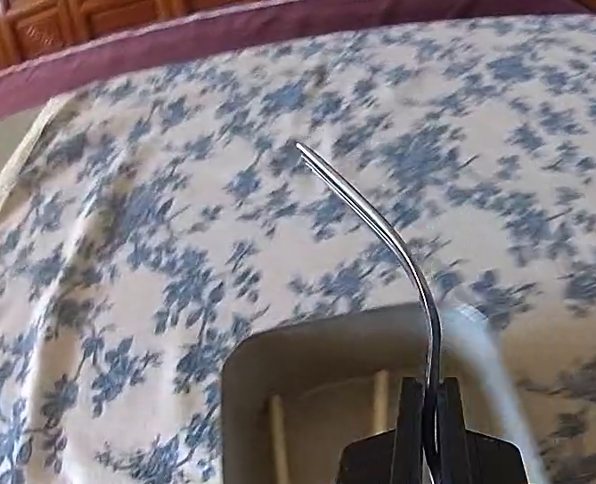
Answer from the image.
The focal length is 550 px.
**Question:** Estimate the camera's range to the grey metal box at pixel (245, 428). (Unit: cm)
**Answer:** 24.8

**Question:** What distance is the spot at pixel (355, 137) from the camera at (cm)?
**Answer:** 46.2

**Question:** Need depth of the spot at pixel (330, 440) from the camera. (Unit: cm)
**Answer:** 26.0

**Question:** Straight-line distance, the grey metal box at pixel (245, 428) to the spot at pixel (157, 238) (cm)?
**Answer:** 20.3

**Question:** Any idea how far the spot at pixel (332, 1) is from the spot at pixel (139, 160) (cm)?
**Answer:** 71.8

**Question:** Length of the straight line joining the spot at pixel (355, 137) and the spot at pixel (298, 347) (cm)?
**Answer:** 24.9

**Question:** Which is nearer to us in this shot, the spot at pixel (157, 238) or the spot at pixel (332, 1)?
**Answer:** spot at pixel (157, 238)

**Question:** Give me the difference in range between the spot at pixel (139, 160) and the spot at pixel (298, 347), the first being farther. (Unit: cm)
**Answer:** 24.1

